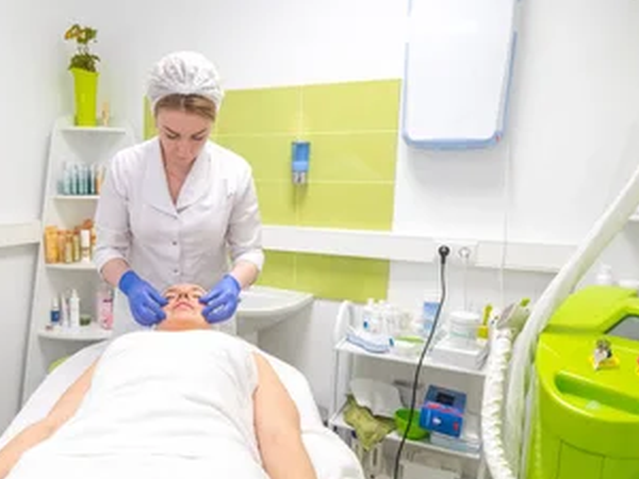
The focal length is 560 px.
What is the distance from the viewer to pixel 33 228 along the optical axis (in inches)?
90.3

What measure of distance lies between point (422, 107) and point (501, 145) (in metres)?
0.30

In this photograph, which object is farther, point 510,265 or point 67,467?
point 510,265

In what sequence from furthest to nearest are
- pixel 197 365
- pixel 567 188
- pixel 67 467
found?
pixel 567 188 > pixel 197 365 > pixel 67 467

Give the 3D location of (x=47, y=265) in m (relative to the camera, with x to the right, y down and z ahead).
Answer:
(-1.21, 0.11, 2.32)

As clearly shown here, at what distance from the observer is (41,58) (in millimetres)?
2369

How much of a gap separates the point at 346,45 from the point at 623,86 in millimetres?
916

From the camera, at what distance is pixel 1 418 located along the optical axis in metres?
2.24

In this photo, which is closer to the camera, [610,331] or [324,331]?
[610,331]

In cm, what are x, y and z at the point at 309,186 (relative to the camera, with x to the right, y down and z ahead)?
(-6, -21, 235)

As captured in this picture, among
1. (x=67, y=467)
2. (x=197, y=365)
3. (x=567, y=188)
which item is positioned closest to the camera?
(x=67, y=467)

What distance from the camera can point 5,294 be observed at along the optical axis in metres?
2.22

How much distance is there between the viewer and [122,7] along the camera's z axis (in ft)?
8.42

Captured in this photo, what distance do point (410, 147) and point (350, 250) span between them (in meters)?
0.44

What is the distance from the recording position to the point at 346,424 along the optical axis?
201 centimetres

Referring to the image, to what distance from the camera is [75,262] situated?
2370 mm

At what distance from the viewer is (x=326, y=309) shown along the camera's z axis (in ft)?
7.77

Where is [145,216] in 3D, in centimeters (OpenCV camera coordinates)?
(-54, -7, 168)

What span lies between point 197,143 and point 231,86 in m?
0.90

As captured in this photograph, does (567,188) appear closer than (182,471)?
No

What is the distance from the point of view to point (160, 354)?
1016mm

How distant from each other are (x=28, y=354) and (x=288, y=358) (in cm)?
116

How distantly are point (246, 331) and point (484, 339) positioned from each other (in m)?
0.85
